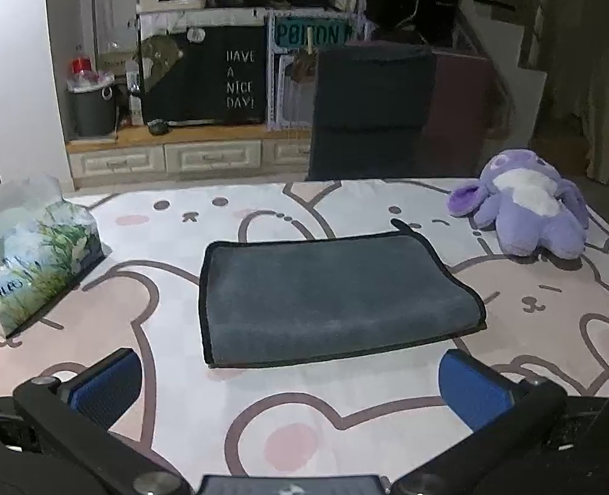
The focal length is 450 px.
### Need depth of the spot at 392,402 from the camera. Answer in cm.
Roughly 40.2 centimeters.

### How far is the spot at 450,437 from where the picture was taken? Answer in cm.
Estimated at 37.1 centimeters.

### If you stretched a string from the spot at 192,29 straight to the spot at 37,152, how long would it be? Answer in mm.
~1009 millimeters

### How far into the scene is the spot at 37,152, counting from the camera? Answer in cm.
Estimated at 199.3 centimeters.

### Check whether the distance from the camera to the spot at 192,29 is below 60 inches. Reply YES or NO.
NO

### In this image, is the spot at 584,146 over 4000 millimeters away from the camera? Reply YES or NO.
NO

